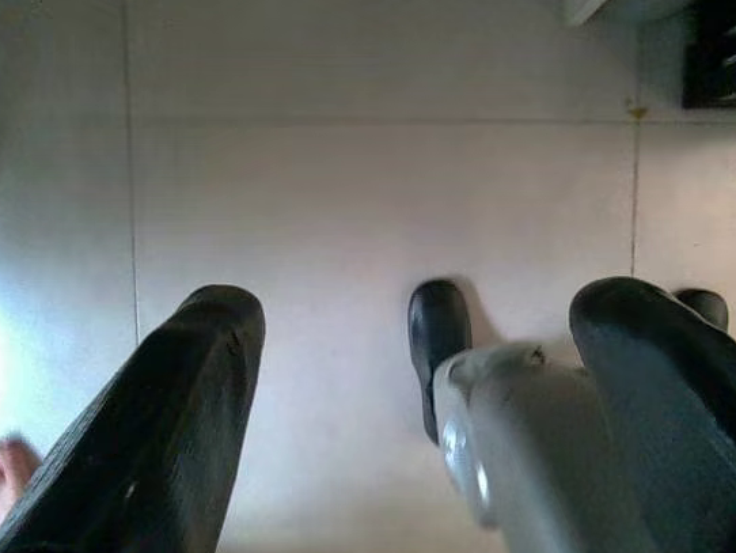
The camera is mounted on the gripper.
Pixel [152, 197] — depth? Answer in a sentence.
Answer: Measured from the camera, pixel [152, 197] is 64.2 centimeters away.
Pixel [0, 381] — depth? Answer in a sentence.
Answer: Measured from the camera, pixel [0, 381] is 67.2 centimeters away.
Pixel [364, 178] — depth? Answer in a sentence.
Answer: Measured from the camera, pixel [364, 178] is 63.3 centimeters away.
Pixel [488, 136] — depth? Answer in a sentence.
Answer: Measured from the camera, pixel [488, 136] is 63.1 centimeters away.
Pixel [241, 413] — depth? Answer in a sentence.
Answer: Measured from the camera, pixel [241, 413] is 8.8 centimeters away.
